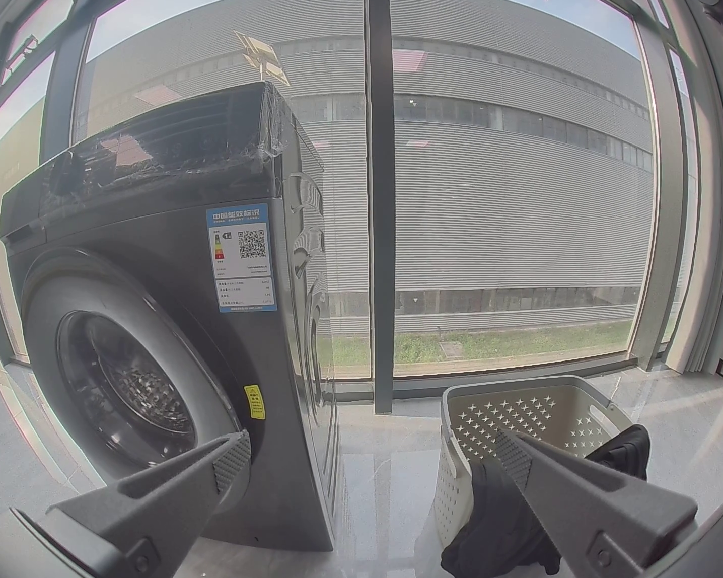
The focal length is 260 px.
What's the camera depth reading for the spot at pixel (558, 150), in centimetres? 81.3 cm
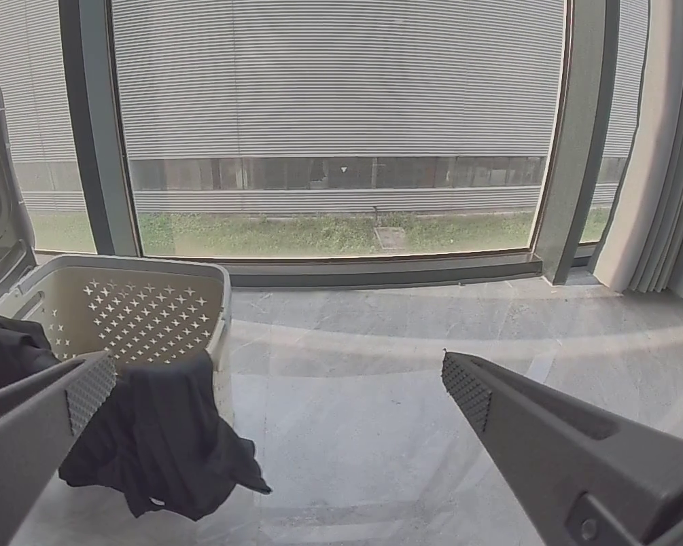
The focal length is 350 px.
What's the camera depth reading for the basket seen at (138, 310), in centimetres? 62.6 cm
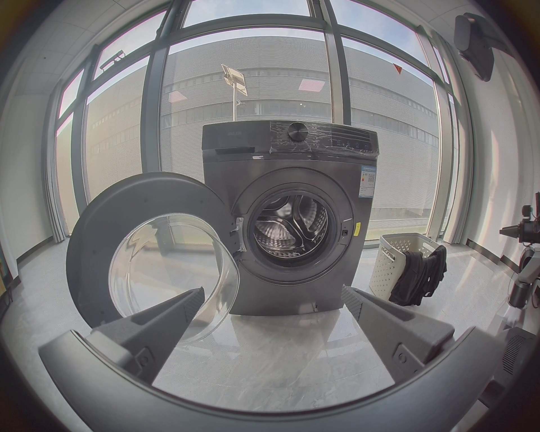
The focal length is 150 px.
What's the camera depth reading for the spot at pixel (341, 176), in centimetres? 43.2 cm
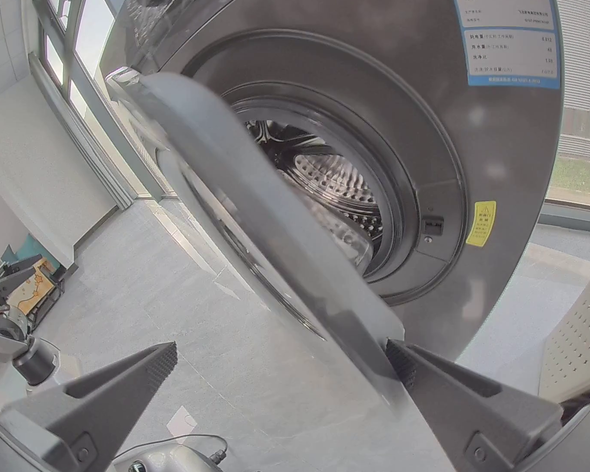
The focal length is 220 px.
What's the camera depth reading for the spot at pixel (167, 243), in centimetres? 145.7 cm
